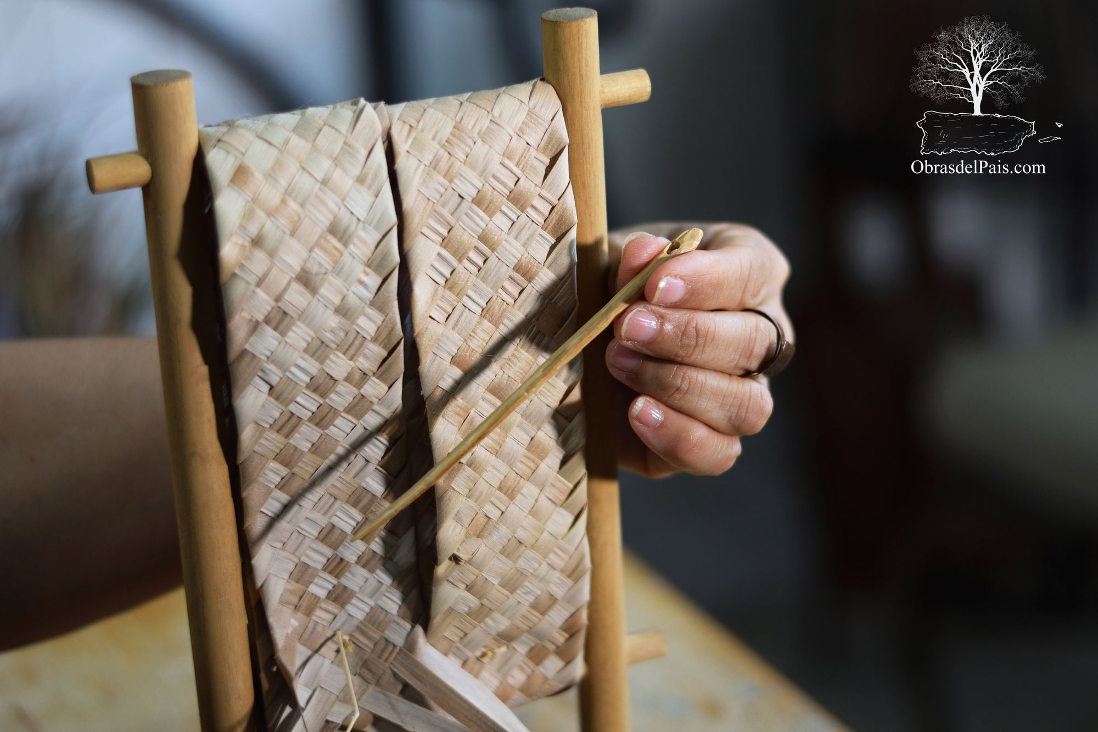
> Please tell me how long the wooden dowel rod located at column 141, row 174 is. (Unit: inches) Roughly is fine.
approximately 7 in
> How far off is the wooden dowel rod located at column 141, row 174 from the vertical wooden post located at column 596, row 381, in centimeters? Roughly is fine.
approximately 17 cm
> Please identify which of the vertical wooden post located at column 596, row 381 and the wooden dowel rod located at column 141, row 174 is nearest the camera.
the wooden dowel rod
